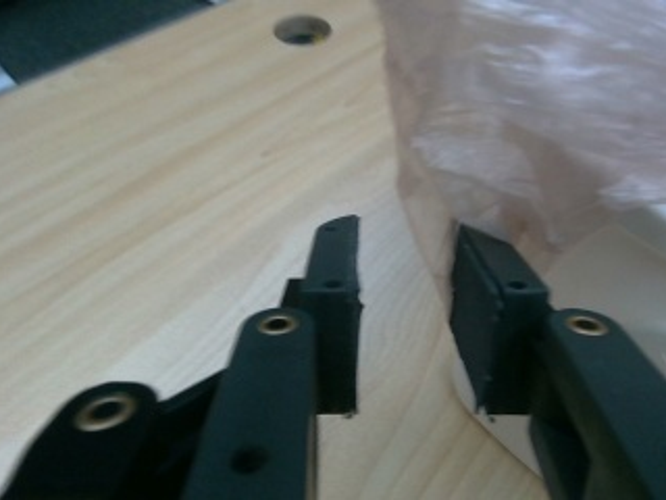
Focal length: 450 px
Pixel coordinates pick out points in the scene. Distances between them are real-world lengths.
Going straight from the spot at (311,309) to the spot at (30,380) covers 19.8 cm.
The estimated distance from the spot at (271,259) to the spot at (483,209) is 16.8 cm.
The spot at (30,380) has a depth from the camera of 21.7 cm.
